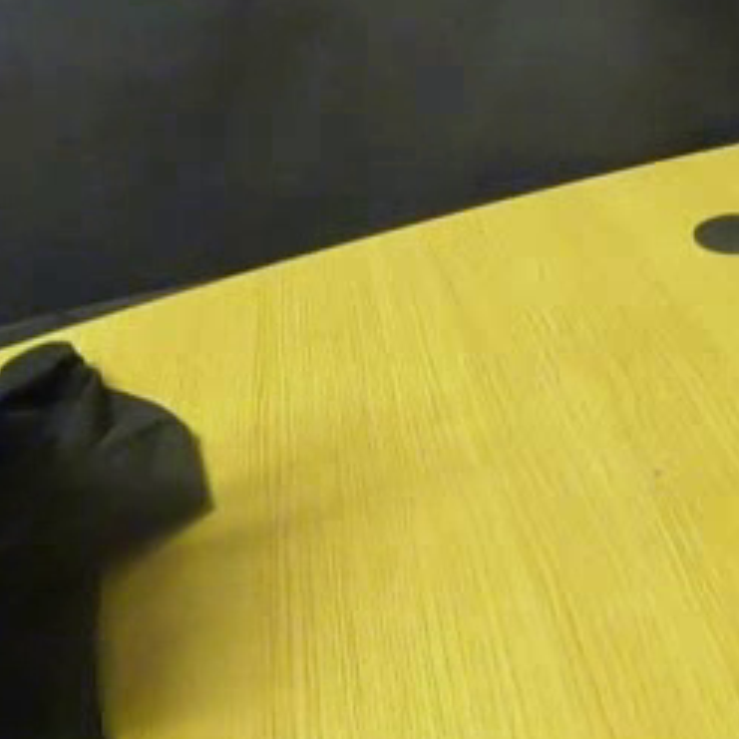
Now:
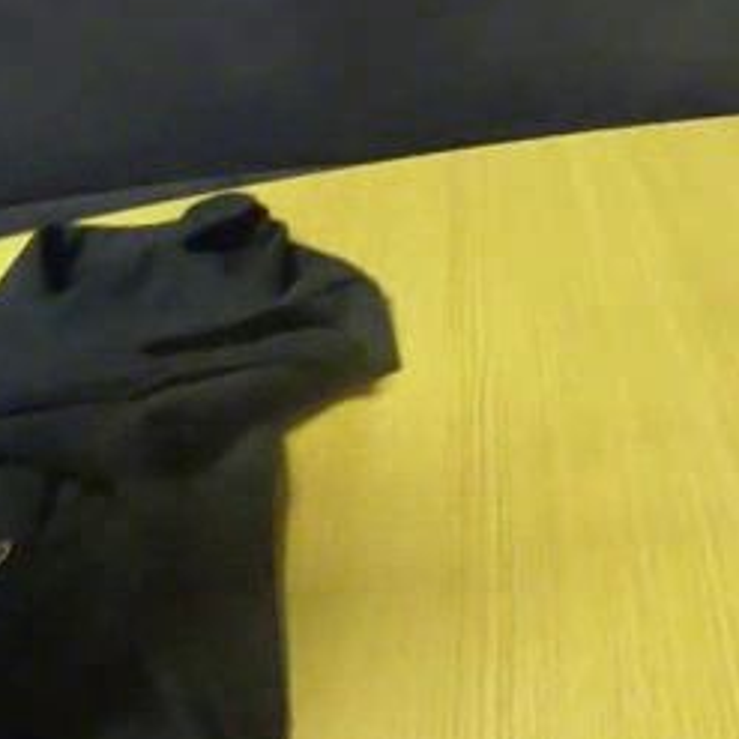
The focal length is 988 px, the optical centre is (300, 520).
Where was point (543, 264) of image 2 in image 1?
[341, 377]
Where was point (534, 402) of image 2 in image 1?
[333, 524]
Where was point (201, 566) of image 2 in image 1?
[39, 721]
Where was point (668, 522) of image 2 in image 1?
[462, 631]
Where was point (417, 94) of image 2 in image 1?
[221, 207]
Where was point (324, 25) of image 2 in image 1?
[123, 149]
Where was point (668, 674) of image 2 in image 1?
out of view
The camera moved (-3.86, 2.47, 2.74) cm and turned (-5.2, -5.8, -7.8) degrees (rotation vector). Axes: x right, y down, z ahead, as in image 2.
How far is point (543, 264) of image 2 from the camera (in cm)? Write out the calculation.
Same point in image 1: (341, 377)
Lens distortion: too large to triangulate
Estimated depth ~ 51.9 cm
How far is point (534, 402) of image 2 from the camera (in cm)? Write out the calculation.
Same point in image 1: (333, 524)
Lens distortion: too large to triangulate
Estimated depth ~ 41.4 cm
